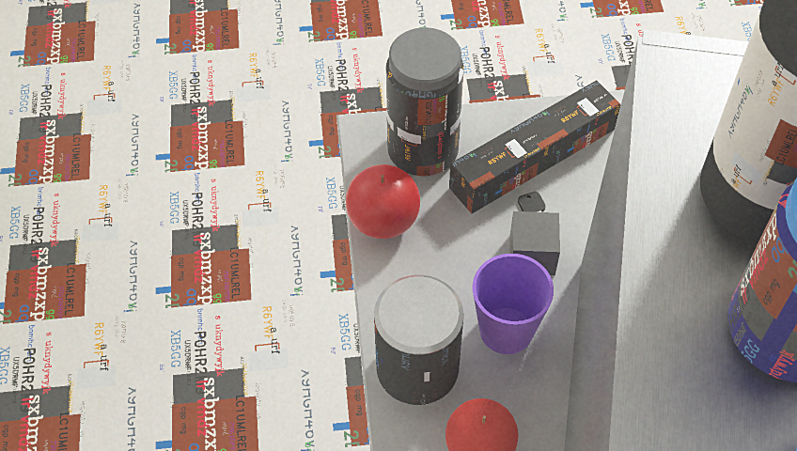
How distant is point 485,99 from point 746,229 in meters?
1.584

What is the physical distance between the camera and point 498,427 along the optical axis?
38.46 inches

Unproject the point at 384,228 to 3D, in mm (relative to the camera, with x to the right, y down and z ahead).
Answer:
(-13, 3, 1099)

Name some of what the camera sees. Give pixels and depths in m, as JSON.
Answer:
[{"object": "can", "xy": [418, 338], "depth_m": 0.959}, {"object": "block", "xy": [537, 238], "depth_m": 1.089}]

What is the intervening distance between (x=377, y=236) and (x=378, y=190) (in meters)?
0.047

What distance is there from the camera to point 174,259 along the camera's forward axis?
212.1 cm

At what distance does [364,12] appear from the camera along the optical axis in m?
2.436

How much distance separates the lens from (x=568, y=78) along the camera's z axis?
234.1cm

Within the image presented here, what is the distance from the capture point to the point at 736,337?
708mm

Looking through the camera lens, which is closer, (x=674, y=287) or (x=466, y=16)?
(x=674, y=287)

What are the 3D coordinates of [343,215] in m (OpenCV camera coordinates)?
(-0.101, -0.018, 2.170)

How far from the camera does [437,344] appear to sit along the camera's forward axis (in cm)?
95.7

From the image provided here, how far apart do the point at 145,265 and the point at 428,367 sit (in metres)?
1.232

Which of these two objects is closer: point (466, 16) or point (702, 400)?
point (702, 400)

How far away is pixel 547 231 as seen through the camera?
3.586 feet

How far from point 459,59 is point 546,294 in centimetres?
22.5

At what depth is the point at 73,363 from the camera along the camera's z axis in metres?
2.012

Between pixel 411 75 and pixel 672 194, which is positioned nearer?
pixel 672 194
